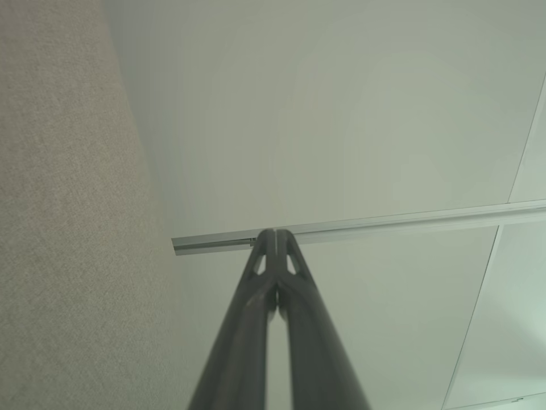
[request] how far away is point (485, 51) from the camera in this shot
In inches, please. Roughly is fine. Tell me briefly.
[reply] Estimated at 22 inches.
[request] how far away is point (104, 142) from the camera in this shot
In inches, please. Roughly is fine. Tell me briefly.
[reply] Estimated at 11 inches.
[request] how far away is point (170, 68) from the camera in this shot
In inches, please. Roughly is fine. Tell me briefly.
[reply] Estimated at 22 inches.
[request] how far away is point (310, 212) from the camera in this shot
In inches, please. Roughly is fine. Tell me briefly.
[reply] Estimated at 27 inches.
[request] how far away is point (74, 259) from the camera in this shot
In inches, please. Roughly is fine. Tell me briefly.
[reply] Estimated at 8 inches.
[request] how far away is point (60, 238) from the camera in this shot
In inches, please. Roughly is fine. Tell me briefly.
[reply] Estimated at 8 inches.
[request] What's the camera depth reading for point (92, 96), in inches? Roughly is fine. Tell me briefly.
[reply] Depth: 10 inches.
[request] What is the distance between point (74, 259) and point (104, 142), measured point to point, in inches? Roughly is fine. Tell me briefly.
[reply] Approximately 5 inches.
